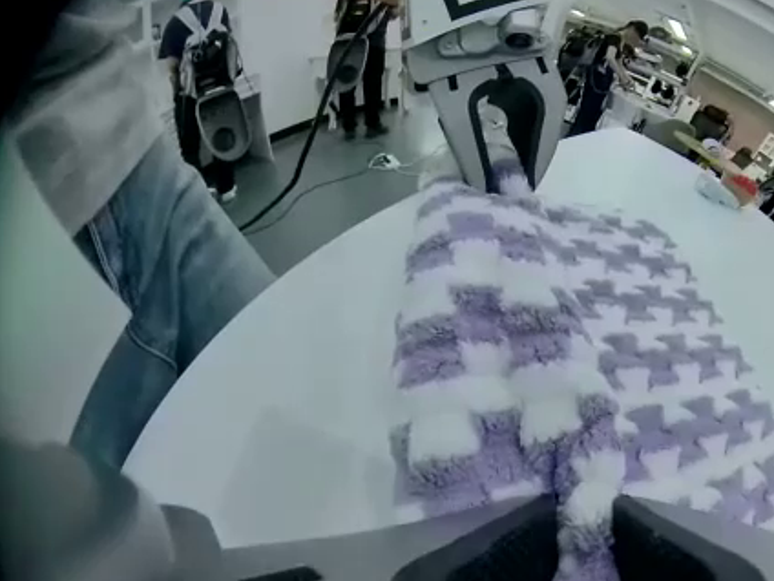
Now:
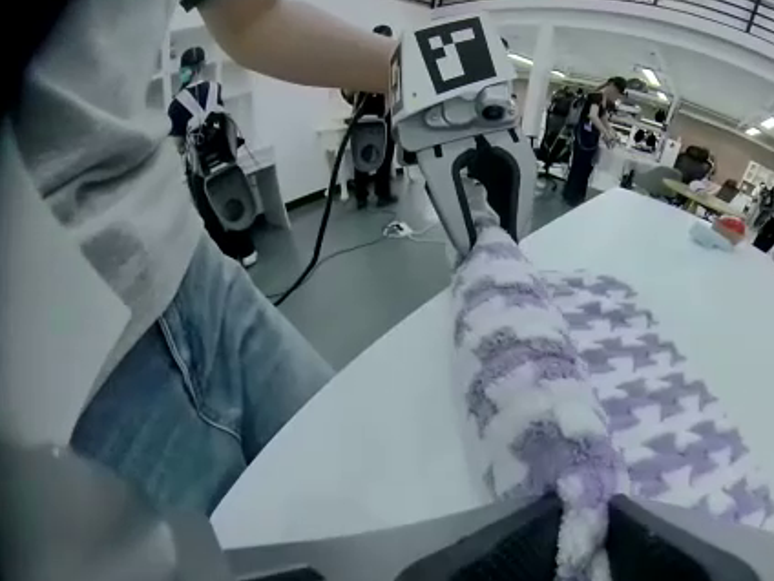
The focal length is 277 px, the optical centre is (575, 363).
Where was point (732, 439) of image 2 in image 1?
[763, 406]
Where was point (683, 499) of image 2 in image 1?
[724, 464]
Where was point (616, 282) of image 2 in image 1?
[648, 228]
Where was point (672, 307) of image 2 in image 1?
[704, 264]
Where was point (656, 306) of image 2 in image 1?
[689, 259]
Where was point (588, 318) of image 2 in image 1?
[625, 262]
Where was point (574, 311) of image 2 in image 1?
[609, 252]
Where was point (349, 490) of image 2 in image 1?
[352, 448]
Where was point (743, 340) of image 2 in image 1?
[768, 309]
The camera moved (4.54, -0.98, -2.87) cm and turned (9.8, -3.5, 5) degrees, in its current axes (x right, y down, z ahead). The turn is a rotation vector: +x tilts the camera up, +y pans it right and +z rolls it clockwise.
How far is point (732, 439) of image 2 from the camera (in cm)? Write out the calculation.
In image 1: (763, 406)
Lens distortion: too large to triangulate
Depth by eye ≈ 24.0 cm
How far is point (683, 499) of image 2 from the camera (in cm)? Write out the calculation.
In image 1: (724, 464)
Lens distortion: too large to triangulate
Depth by eye ≈ 19.2 cm
